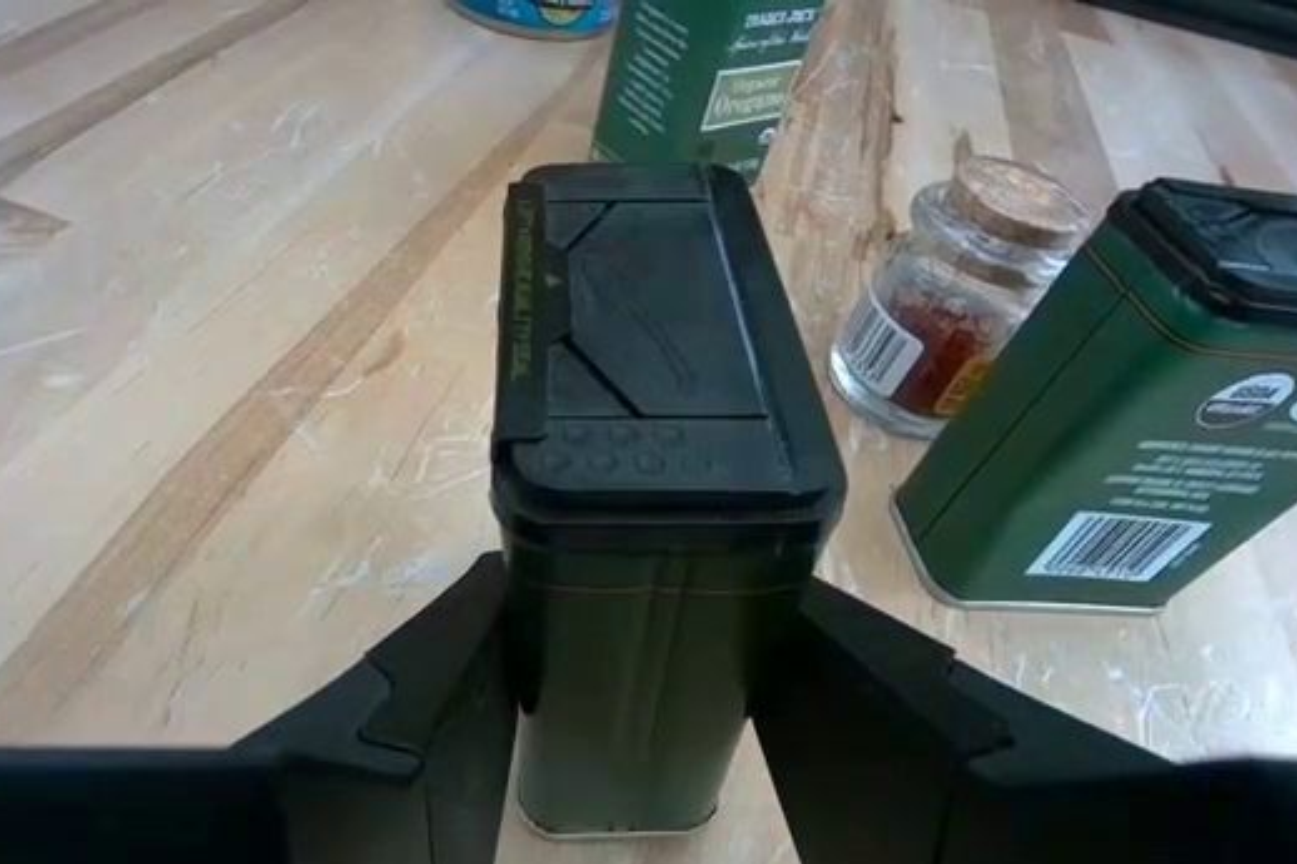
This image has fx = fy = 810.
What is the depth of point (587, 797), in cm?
10.8
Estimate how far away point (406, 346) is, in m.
0.194
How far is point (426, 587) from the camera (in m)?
0.151
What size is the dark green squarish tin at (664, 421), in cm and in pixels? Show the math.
Real size ≈ 9.0 cm
Opposite edges: (654, 167), (682, 830)
Size in the image = √((682 - 654)² + (830 - 167)²) = 664 px
